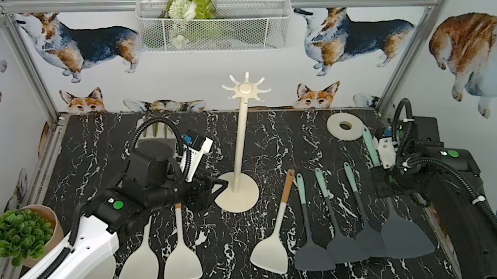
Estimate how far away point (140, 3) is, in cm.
92.4
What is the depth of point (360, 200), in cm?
101.0
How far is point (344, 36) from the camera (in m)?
1.062
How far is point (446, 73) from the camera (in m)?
0.953
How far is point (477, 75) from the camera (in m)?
0.861
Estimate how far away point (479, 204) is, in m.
0.492
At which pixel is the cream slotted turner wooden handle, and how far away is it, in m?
(271, 254), 0.889 m
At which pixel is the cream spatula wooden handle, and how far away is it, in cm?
(142, 266), 87.0 cm
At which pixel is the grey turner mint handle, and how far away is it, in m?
(339, 248), 0.922 m
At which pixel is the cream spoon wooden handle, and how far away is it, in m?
(103, 274), 0.845 m
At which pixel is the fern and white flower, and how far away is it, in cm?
(195, 2), 83.1 cm
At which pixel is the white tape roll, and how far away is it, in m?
(342, 126), 1.190 m
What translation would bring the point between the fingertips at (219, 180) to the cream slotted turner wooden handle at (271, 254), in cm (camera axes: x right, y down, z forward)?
14.1, 20.7, 15.1
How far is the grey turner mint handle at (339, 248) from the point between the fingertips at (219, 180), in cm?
42.5
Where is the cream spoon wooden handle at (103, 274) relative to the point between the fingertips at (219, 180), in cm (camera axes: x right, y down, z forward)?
-27.9, 24.0, 10.7
